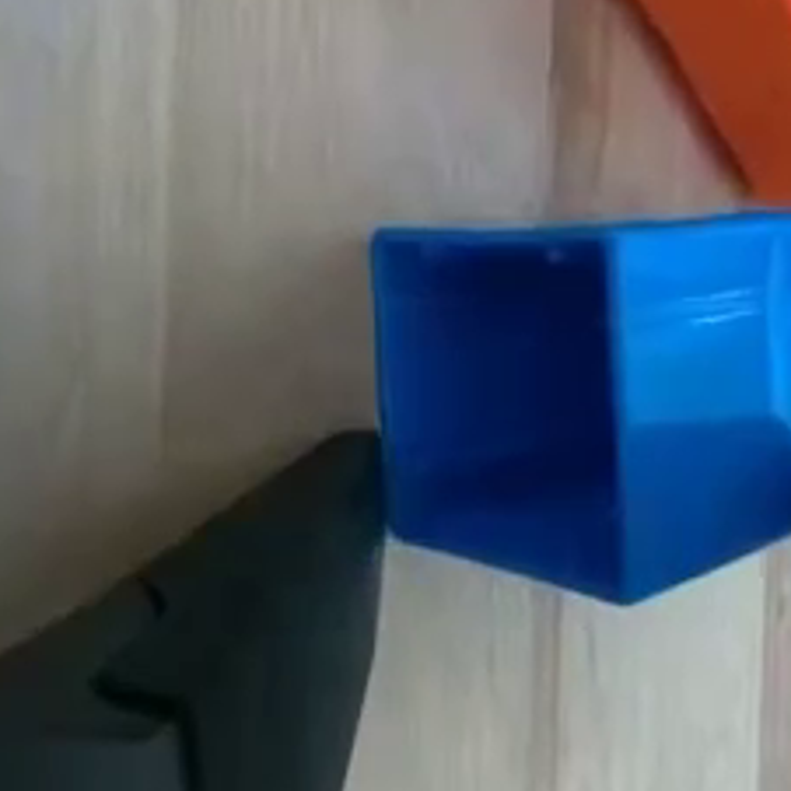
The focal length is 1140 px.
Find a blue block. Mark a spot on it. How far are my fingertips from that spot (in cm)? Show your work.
Where the fingertips would meet: at (601, 465), depth ≈ 11.0 cm
Blue block: at (635, 404), depth ≈ 9.3 cm
Ahead = object depth - fingertip depth = 9.3 - 11.0 = -1.7 cm
Right of the fingertips ≈ 0.1 cm
Down from the fingertips ≈ -0.8 cm
Distance = √(ahead² + right² + down²) = √((-1.7)² + 0.1² + (-0.8)²) = 1.9 cm
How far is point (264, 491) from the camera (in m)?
0.09
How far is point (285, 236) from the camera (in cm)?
10.4
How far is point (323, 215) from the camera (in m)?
0.11
